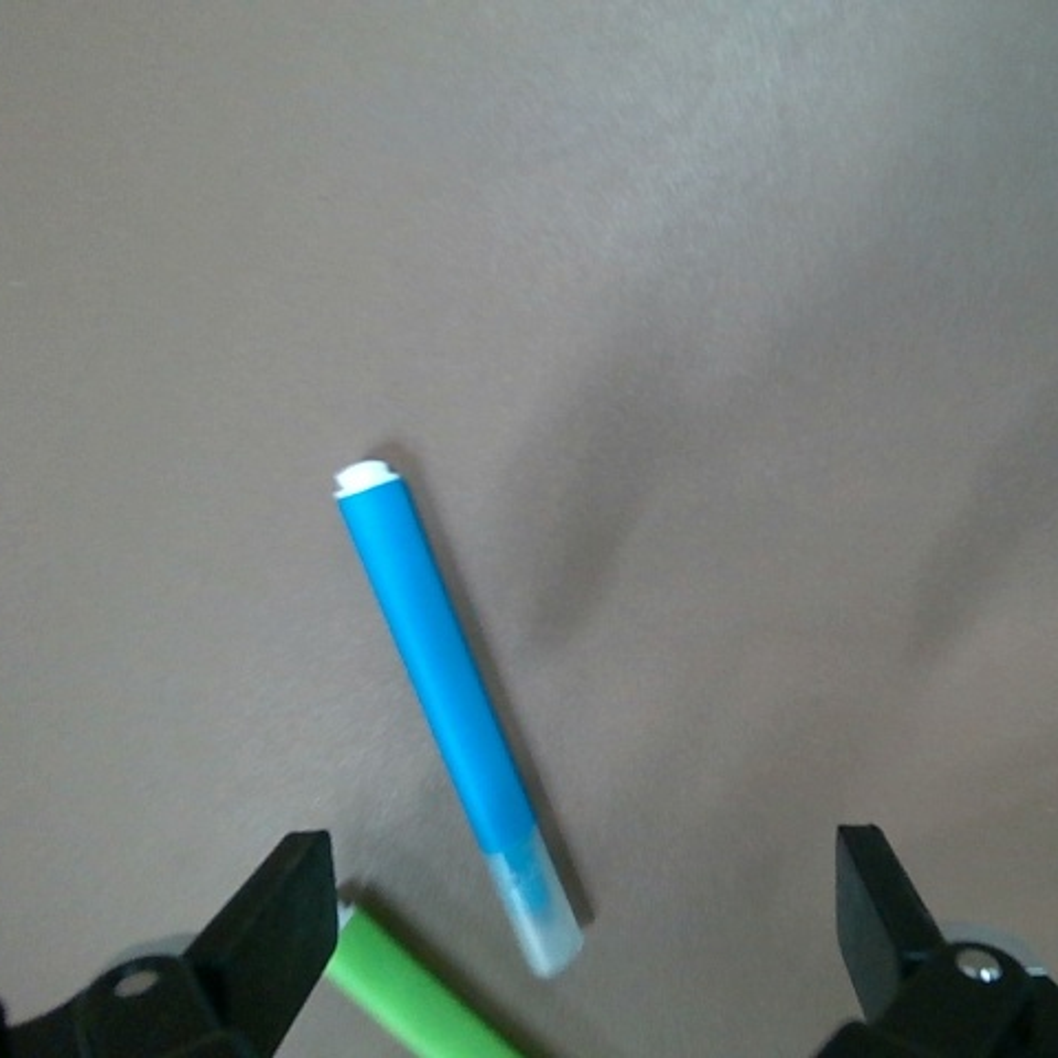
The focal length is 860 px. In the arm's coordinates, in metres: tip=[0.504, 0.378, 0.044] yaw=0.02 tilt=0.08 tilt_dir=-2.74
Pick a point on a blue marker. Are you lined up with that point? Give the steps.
Blue marker: at (375, 497)
Spot straight below the gripper: (611, 744)
Offset right in the image ≈ -0.051 m
Offset up in the image ≈ 0.064 m
Image right, in the arm's axes = (cos(yaw), sin(yaw)) = (cos(0.02), sin(0.02)) = (1.000, 0.020)
Image up, in the arm's axes = (-sin(yaw), cos(yaw)) = (-0.020, 1.000)
Move = offset right × image right + offset up × image up = -0.051 × (1.000, 0.020) + 0.064 × (-0.020, 1.000) = (-0.052, 0.063) m
Target = tip + move = (0.504, 0.378) + (-0.052, 0.063) = (0.452, 0.441) m
Distance to move = √((-0.052)² + 0.063²) = 0.082 m
Lined up (within 0.02 m)? 0.082 ≥ 0.02, so no
